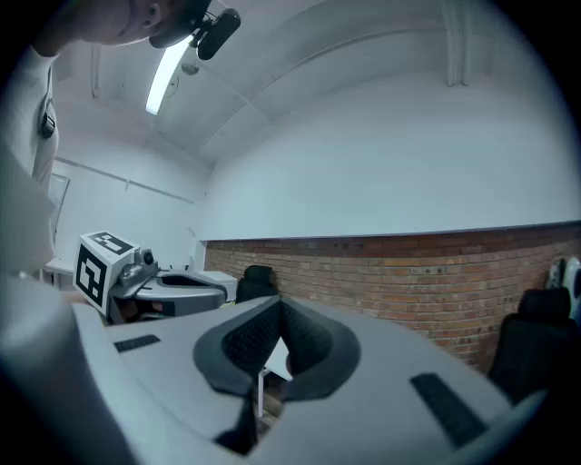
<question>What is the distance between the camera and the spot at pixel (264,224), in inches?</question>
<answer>approximately 49.9 inches</answer>
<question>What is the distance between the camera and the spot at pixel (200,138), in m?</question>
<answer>approximately 1.848 metres</answer>
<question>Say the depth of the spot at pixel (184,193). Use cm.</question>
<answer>approximately 204.3 centimetres</answer>
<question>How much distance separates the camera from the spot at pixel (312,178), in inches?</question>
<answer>approximately 41.6 inches</answer>
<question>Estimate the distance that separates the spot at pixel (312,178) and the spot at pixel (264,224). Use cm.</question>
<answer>approximately 59.4 centimetres</answer>
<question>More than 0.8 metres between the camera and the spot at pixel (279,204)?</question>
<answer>yes</answer>
